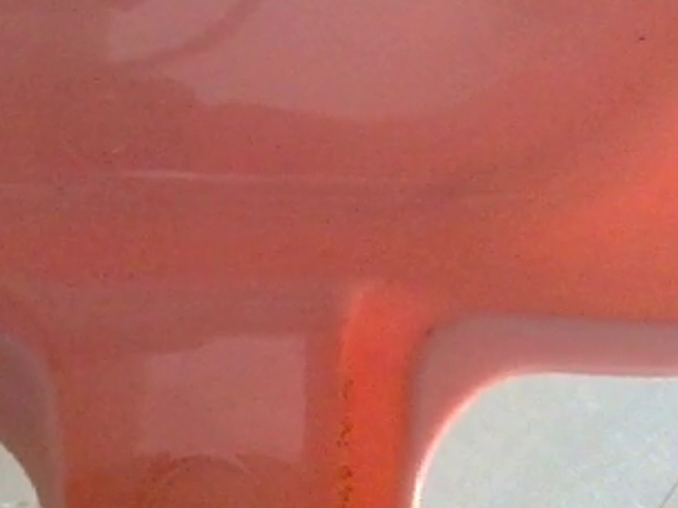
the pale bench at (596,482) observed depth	17.1 centimeters
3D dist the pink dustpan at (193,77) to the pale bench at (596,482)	11.9 centimeters
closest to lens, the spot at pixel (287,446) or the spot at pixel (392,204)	The spot at pixel (287,446)
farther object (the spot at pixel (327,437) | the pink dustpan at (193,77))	The pink dustpan at (193,77)
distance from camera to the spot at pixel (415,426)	6.2 centimeters
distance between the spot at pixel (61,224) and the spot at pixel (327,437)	3.1 centimeters
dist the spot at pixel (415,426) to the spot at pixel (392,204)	3.0 centimeters
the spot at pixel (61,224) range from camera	7.5 centimeters
